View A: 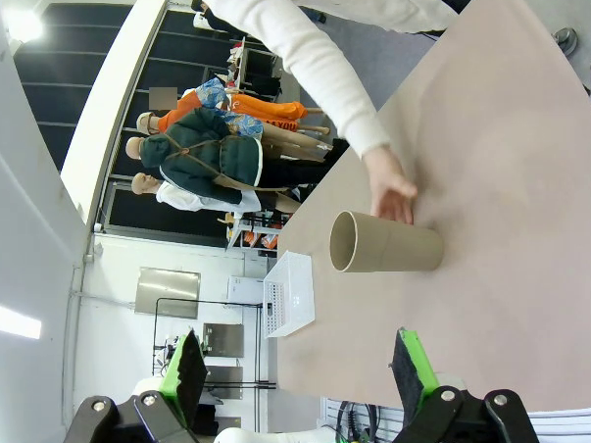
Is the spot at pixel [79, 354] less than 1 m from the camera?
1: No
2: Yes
1: No
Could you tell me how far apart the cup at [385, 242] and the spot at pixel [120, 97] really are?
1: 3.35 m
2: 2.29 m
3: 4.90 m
3: 4.90 m
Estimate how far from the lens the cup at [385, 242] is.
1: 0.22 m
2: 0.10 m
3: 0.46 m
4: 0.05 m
3: 0.46 m
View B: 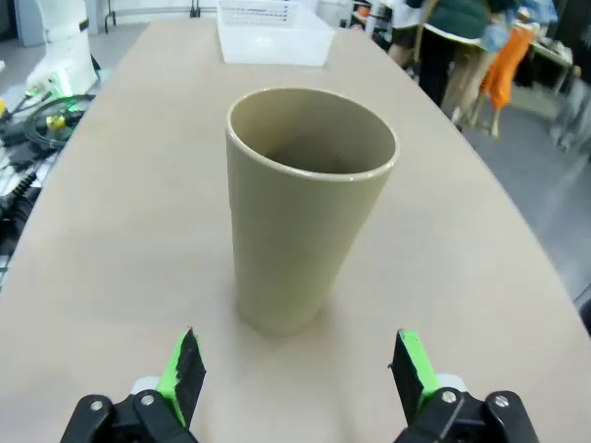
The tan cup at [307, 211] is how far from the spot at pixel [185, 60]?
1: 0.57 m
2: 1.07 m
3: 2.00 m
1: 0.57 m
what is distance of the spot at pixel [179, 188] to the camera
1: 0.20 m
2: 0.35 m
2: 0.35 m
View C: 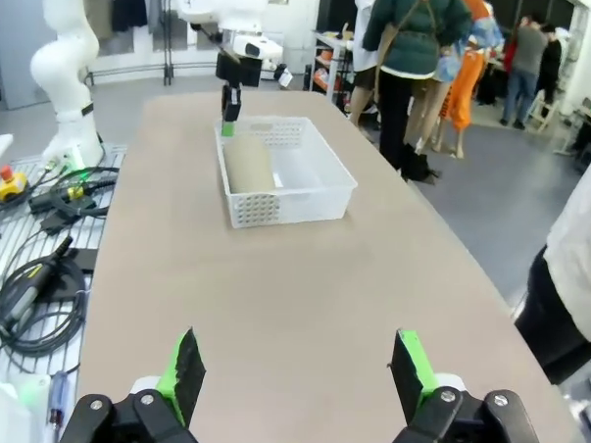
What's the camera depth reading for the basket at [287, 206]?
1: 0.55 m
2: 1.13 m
1: 0.55 m
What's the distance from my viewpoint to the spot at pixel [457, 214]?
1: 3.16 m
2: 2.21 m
2: 2.21 m
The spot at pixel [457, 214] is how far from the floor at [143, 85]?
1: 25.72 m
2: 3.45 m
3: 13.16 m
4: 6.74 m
2: 3.45 m
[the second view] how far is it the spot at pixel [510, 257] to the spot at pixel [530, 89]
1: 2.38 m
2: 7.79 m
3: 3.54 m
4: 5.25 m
4: 5.25 m
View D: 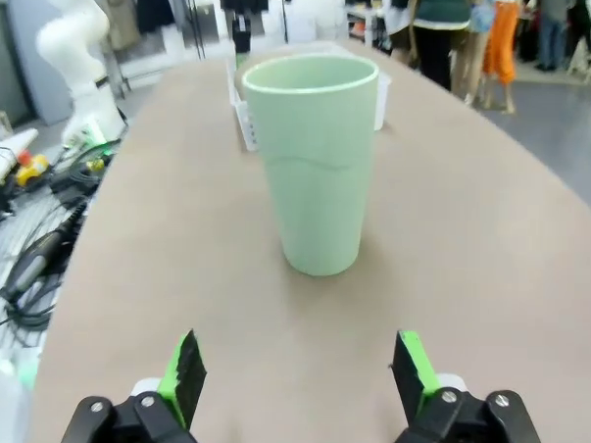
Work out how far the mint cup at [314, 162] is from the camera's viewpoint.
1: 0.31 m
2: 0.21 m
2: 0.21 m
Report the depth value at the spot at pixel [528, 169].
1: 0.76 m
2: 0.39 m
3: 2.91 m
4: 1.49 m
2: 0.39 m
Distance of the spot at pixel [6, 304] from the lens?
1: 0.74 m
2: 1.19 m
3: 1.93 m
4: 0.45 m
4: 0.45 m
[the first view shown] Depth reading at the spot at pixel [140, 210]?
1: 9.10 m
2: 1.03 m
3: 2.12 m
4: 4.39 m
4: 4.39 m
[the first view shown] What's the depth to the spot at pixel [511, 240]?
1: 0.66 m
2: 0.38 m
2: 0.38 m
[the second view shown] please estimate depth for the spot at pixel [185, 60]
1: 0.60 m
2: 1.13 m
1: 0.60 m
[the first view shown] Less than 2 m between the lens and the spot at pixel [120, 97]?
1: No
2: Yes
1: No
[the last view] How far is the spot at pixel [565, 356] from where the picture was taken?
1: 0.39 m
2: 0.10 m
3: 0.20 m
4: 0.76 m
3: 0.20 m
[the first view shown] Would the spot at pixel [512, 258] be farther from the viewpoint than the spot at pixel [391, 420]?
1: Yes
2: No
2: No
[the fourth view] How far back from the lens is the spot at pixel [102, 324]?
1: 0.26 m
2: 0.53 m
1: 0.26 m
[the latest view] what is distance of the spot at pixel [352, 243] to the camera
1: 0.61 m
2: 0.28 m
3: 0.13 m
2: 0.28 m
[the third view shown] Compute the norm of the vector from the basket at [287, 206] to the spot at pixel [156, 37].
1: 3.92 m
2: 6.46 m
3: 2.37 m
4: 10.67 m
1: 3.92 m
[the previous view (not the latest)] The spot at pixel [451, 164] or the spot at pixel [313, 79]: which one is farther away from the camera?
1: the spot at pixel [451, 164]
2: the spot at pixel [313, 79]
2: the spot at pixel [313, 79]
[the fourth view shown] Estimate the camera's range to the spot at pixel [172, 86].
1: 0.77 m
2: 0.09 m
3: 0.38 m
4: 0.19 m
1: 0.77 m
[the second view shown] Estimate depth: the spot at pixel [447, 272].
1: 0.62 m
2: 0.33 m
2: 0.33 m
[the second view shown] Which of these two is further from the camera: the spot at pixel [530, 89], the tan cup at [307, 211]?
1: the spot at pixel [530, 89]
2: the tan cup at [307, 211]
1: the spot at pixel [530, 89]
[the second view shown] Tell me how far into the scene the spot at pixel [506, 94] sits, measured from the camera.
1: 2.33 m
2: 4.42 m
1: 2.33 m
